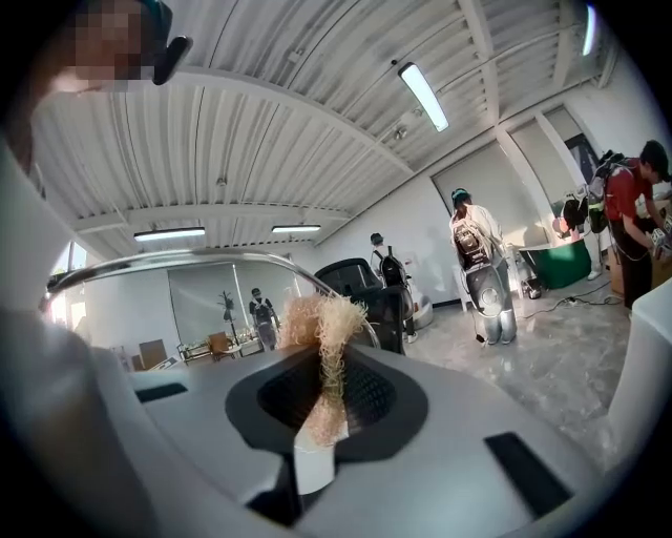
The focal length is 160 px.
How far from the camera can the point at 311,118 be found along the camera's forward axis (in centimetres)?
140.0

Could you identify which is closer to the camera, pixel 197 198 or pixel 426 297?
pixel 197 198

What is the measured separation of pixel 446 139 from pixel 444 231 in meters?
1.743

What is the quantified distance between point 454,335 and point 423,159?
3103mm

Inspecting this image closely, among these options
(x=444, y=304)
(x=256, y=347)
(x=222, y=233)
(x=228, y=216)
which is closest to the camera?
(x=228, y=216)

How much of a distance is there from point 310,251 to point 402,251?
9.417ft

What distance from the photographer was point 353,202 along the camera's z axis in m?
3.736

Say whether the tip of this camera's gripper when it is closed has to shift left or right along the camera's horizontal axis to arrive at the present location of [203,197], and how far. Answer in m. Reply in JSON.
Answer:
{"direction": "left", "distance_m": 1.982}

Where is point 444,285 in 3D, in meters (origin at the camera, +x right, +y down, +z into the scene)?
(2.129, 0.376, 2.685)

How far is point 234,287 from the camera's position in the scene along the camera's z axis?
12.418 feet

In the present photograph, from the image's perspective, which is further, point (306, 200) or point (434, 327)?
point (306, 200)

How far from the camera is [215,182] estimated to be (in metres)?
1.761

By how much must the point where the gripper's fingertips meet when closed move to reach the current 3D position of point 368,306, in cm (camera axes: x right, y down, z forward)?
(15.4, 12.3, 56.2)

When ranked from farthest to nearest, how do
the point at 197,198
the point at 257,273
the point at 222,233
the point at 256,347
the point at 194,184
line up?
the point at 257,273 > the point at 256,347 > the point at 222,233 > the point at 197,198 > the point at 194,184

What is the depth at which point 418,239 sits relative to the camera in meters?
3.004

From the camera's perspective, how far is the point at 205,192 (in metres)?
1.844

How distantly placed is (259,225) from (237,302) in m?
2.070

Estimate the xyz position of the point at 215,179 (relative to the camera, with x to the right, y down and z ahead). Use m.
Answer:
(-1.615, -1.184, 1.712)

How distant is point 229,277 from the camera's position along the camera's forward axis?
3769mm

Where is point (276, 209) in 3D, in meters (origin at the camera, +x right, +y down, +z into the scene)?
(-1.111, -1.089, 2.884)

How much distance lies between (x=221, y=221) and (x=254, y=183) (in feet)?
4.005

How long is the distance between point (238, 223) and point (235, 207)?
0.696 m

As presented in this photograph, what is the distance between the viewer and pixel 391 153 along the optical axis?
2090mm

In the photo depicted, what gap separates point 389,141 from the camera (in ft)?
6.598

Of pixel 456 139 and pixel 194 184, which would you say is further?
pixel 456 139

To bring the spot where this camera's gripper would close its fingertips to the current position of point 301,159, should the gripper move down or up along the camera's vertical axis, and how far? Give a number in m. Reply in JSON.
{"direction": "up", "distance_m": 1.568}

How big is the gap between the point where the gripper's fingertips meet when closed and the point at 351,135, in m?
2.198
